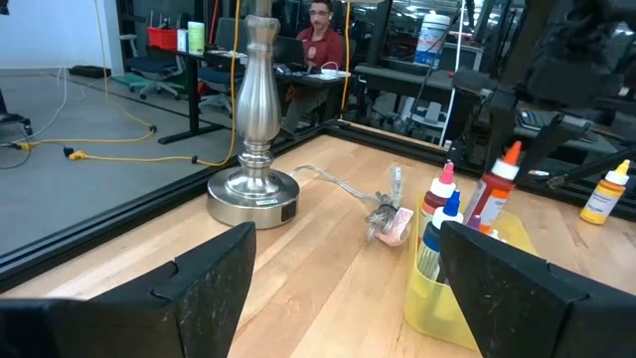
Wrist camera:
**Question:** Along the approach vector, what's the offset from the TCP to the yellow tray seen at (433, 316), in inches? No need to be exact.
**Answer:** 5 in

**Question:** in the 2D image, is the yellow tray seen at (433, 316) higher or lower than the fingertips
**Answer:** lower

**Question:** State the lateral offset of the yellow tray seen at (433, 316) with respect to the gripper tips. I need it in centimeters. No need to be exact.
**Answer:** 9 cm right

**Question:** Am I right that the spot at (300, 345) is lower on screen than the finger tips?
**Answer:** yes

